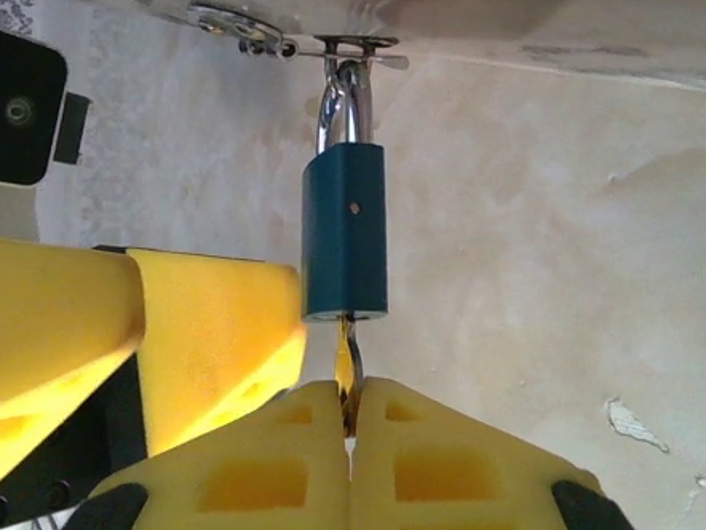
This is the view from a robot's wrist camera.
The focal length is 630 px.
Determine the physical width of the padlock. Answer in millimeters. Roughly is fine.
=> 12
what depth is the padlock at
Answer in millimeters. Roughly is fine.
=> 89
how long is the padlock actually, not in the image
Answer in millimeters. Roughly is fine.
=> 39
